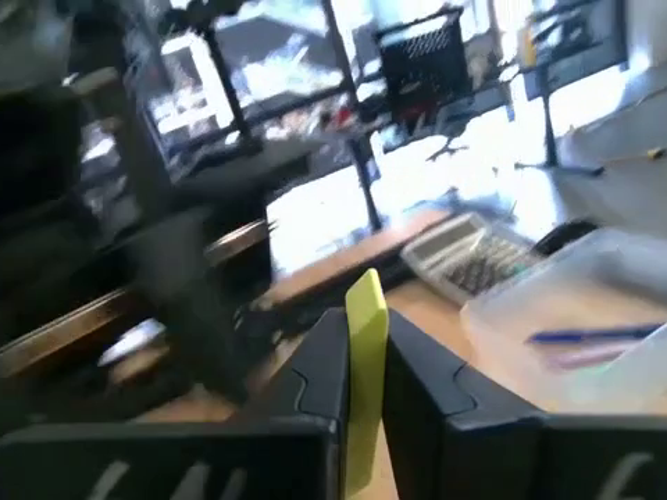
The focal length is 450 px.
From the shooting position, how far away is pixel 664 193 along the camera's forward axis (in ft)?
7.837

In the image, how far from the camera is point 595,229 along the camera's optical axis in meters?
0.455

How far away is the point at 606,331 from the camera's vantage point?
1.305 ft

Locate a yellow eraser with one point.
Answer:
[366, 318]

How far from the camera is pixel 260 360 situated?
0.525 metres

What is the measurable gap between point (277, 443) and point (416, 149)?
3719 mm

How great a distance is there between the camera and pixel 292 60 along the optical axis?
3.295 m

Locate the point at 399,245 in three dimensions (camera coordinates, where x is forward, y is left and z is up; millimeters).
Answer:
(640, -92, 7)

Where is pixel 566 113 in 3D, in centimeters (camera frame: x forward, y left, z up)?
(380.4, -194.3, 114.5)

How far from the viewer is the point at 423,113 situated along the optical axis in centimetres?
236.4

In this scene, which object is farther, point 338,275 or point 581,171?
point 581,171

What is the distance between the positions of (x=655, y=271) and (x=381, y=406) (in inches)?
16.69

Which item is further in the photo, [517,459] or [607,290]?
[607,290]

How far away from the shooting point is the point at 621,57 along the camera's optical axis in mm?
4501

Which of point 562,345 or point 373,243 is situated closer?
point 562,345

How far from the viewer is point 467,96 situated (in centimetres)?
237.3

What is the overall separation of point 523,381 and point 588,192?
274.0 centimetres

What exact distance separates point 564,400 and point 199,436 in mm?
331
